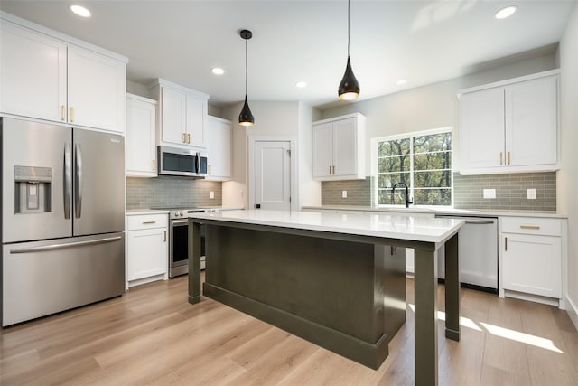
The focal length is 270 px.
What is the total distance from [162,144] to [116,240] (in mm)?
1439

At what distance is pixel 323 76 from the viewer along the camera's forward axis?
367cm

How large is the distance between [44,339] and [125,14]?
2763 millimetres

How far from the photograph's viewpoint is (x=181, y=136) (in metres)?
4.03

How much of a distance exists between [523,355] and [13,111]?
14.6 ft

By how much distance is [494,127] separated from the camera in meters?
3.16

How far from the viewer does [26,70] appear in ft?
8.11

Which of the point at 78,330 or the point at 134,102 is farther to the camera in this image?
the point at 134,102

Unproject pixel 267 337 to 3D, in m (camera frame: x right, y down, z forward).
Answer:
(-0.16, 1.12, 2.13)

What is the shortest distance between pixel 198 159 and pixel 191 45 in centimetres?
167

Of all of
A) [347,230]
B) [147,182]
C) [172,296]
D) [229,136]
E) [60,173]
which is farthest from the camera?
[229,136]

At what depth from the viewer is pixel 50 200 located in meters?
2.51

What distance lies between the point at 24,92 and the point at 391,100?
443 centimetres

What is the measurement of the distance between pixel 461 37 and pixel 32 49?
4.09 metres

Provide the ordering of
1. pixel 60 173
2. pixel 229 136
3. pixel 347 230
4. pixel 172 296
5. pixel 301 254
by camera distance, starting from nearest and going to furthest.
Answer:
pixel 347 230, pixel 301 254, pixel 60 173, pixel 172 296, pixel 229 136

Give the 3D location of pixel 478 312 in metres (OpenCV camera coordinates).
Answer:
(1.78, 1.12, 2.57)

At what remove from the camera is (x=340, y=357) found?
1859 millimetres

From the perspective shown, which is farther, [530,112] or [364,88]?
[364,88]

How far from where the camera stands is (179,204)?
14.4 feet

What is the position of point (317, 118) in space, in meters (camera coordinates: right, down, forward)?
(0.53, -1.37, 5.07)

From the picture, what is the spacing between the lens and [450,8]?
2.33 m

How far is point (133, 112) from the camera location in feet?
11.6

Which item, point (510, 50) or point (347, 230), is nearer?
point (347, 230)
